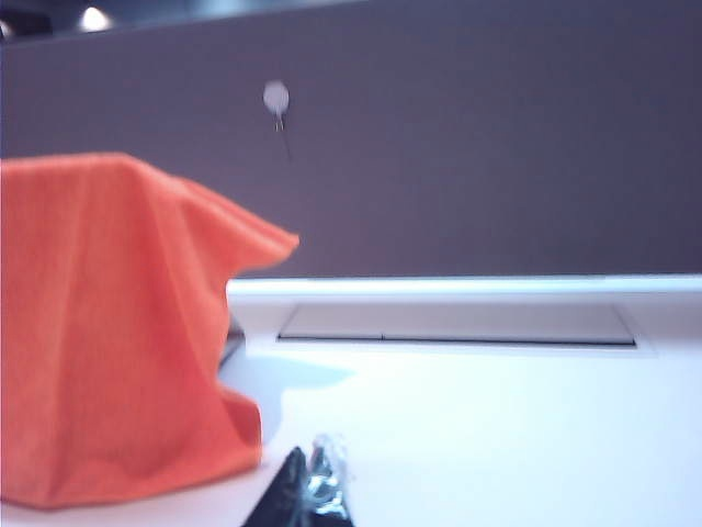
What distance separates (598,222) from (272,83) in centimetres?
40.7

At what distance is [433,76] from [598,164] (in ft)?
0.67

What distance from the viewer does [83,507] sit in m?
0.35

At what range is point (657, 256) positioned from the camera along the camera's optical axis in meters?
0.57

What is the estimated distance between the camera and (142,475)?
36.8cm

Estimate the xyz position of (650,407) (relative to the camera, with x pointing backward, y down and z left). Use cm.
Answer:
(-39.8, 11.6, -23.3)

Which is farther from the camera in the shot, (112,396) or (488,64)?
(488,64)

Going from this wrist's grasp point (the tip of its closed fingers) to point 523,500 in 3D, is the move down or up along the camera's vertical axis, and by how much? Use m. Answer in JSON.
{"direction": "down", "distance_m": 0.116}

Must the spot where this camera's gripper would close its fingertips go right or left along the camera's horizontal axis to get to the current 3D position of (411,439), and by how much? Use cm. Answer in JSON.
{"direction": "right", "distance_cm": 5.1}

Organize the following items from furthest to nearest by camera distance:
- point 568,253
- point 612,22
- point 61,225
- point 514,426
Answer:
point 568,253
point 612,22
point 514,426
point 61,225

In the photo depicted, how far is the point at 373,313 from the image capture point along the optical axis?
1.965 feet

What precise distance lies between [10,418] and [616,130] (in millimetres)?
608

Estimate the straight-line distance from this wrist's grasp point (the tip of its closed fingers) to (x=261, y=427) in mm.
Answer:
332

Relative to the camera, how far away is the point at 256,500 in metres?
0.34

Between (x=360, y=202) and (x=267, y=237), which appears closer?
(x=267, y=237)

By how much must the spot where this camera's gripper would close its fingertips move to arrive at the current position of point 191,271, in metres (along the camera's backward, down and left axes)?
(-0.257, -0.030, 0.108)

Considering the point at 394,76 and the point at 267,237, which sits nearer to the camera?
the point at 267,237

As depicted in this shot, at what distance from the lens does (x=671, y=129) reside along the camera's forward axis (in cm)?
51.9

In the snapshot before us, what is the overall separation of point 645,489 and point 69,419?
391 millimetres

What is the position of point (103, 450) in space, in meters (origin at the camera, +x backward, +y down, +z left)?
(-0.359, 0.135, 0.181)

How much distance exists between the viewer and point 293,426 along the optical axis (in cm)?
41.2

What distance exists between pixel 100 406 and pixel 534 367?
364mm

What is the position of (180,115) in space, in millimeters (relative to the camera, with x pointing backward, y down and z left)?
(-621, -181, 219)

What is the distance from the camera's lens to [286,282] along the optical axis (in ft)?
2.23

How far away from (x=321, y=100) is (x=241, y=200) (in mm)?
167

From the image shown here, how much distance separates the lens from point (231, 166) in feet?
2.08

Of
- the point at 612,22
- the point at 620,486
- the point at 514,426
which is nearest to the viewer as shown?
the point at 620,486
